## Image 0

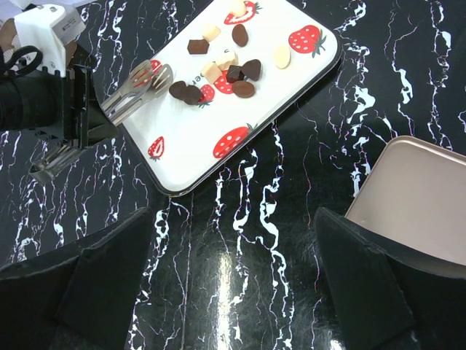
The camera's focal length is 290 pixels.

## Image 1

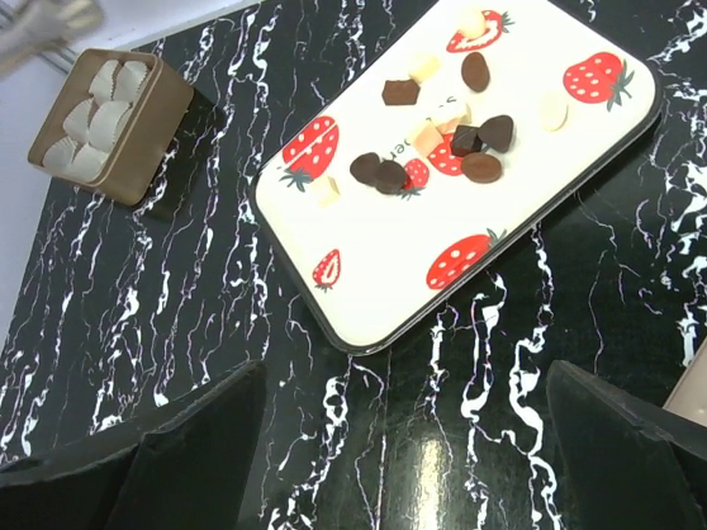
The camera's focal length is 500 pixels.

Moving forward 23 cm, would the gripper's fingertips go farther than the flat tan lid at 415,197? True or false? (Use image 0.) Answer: True
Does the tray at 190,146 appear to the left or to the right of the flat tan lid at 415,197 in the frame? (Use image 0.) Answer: Left
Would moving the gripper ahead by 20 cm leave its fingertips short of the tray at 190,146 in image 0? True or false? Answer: True
